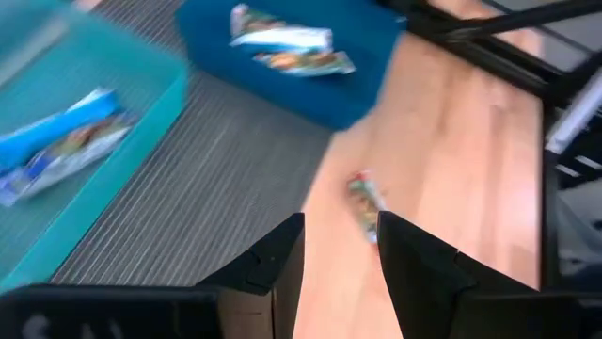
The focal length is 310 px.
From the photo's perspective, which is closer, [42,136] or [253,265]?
[253,265]

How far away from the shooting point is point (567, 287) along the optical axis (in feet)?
1.40

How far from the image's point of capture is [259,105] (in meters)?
0.42

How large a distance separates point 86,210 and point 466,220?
18.26 inches

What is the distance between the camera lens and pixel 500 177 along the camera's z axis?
488 mm

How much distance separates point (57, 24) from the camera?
0.35 m

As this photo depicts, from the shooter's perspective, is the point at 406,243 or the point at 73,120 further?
the point at 73,120

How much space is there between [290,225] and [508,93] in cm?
65.6

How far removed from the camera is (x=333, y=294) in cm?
34.4

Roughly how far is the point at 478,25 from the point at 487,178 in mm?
303

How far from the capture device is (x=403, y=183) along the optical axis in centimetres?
43.3

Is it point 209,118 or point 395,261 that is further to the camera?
point 209,118

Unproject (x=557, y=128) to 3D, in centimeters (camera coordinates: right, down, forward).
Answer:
(45.6, -7.9, 54.1)

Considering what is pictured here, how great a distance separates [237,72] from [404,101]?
273 mm

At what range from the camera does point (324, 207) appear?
0.38 metres

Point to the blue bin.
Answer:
(287,51)

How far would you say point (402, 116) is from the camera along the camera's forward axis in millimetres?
485

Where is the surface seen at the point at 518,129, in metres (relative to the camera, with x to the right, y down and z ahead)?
(0.391, -0.078, 0.548)
